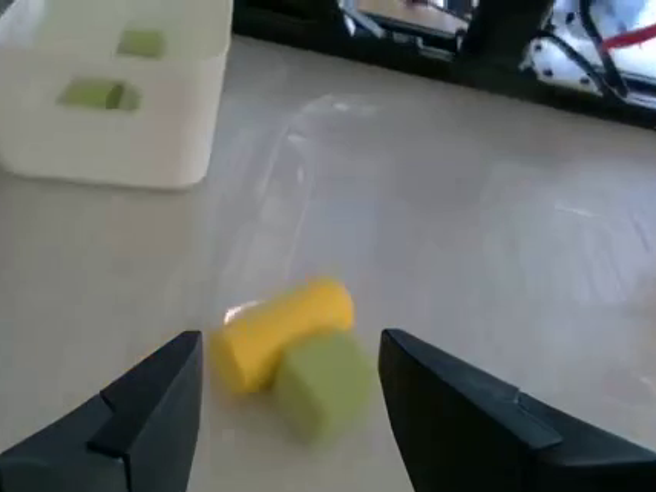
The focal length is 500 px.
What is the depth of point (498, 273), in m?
0.278
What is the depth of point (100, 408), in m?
0.070
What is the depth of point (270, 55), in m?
0.429
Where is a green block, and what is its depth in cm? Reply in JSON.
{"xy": [325, 374], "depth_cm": 18.8}
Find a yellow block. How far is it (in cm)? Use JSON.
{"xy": [311, 311], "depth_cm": 20.8}
